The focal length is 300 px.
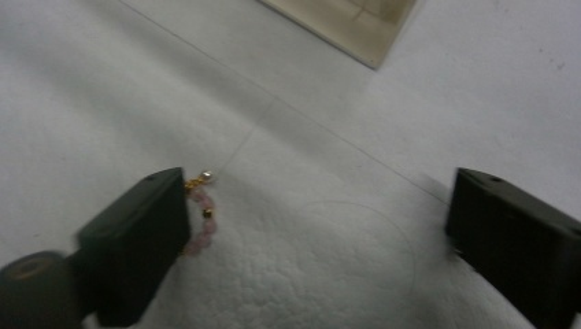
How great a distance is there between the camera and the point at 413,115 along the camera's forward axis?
10.9 centimetres

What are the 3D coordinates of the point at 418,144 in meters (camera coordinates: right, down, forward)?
(0.046, -0.007, 0.107)

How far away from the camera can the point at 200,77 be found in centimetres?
11.2

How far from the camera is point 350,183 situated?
0.10m

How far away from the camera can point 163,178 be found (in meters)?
0.08

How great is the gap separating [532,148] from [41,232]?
173mm

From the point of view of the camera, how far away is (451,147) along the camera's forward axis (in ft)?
0.35

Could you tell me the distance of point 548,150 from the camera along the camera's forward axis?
107 millimetres

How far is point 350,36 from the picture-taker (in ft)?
0.38

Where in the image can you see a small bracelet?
(199, 214)

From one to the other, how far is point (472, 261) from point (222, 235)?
74mm

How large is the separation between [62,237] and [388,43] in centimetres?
13.5

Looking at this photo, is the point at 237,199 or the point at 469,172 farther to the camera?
the point at 237,199

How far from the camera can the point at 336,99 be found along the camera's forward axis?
110mm

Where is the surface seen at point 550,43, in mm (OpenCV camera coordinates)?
(102, -48, 117)

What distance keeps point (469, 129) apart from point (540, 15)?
6.0cm

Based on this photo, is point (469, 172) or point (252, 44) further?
point (252, 44)
